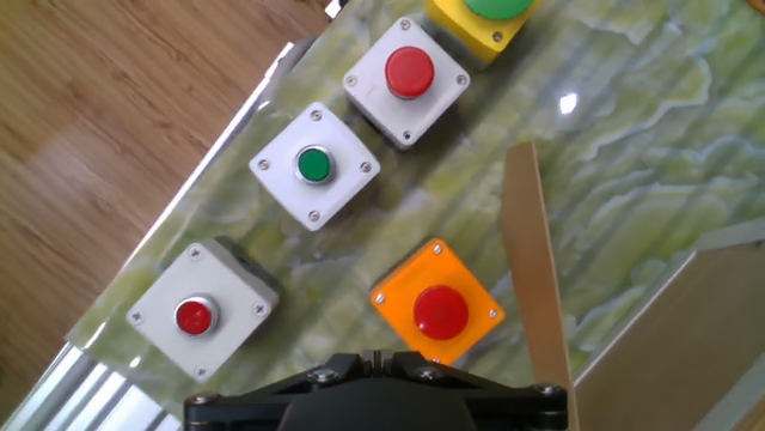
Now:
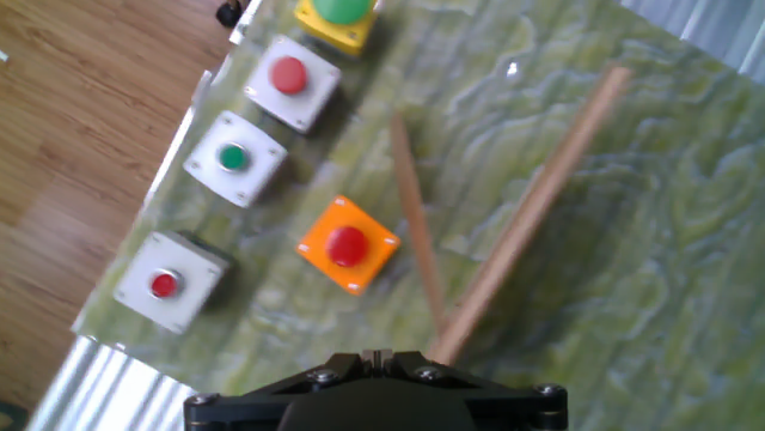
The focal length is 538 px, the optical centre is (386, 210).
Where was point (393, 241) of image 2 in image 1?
[497, 314]
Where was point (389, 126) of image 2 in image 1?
[505, 159]
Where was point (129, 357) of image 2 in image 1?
[128, 382]
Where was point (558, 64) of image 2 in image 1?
[733, 127]
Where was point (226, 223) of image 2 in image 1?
[281, 240]
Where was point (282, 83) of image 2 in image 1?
[403, 82]
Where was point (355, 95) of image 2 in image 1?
[471, 112]
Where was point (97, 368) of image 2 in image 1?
[87, 386]
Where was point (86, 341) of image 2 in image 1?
[79, 352]
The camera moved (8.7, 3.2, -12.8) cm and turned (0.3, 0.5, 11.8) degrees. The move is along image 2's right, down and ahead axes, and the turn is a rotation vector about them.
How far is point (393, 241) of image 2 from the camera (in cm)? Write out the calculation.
In image 1: (497, 314)
Lens distortion: small
Corrected for the turn = (497, 314) rotated by (-0.3, -0.5, -11.8) degrees = (511, 292)
Disparity in x = 511 - 393 = 118 px
Pixels from centre = 511 - 386 = 125 px
Depth = (focal length * move right - pixels from centre * move ahead) / disparity = (538 * 8.7 - 125 * (-12.8)) / 118 = (4680.6 - (-1600)) / 118 = 6280.6 / 118 = 53.2 cm
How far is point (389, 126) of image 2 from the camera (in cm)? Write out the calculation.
In image 1: (505, 159)
Lens distortion: small
Corrected for the turn = (505, 159) rotated by (-0.3, -0.5, -11.8) degrees = (487, 139)
Disparity in x = 487 - 389 = 98 px
Pixels from centre = 487 - 386 = 101 px
Depth = (focal length * move right - pixels from centre * move ahead) / disparity = (538 * 8.7 - 101 * (-12.8)) / 98 = (4680.6 - (-1292.8)) / 98 = 5973.4 / 98 = 61.0 cm
